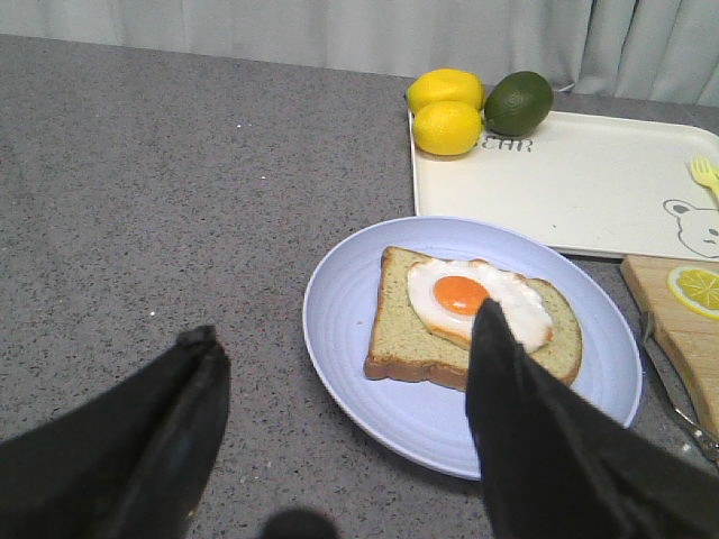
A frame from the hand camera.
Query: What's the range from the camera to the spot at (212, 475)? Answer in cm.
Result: 30.4 cm.
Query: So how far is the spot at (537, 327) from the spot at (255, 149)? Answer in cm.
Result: 34.2 cm.
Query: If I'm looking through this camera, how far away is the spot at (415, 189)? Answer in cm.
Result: 51.7 cm.
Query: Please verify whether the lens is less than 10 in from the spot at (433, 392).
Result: No.
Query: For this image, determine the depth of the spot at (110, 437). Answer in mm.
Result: 71 mm.
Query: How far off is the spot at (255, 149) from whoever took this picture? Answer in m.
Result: 0.573 m.
